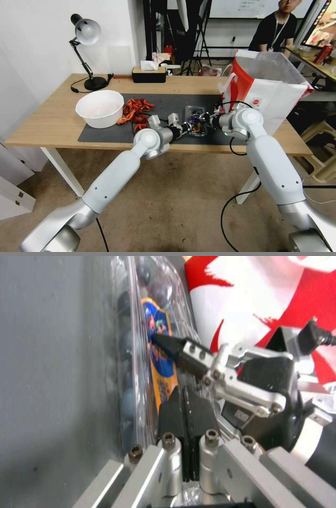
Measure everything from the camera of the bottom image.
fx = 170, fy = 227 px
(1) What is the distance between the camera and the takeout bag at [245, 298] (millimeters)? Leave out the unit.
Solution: 272
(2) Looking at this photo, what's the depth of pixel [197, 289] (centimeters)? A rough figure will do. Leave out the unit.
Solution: 35
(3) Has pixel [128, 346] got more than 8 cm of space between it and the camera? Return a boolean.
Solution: true
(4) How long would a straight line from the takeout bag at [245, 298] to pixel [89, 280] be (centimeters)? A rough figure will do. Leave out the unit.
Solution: 23
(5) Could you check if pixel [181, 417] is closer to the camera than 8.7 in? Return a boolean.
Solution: true
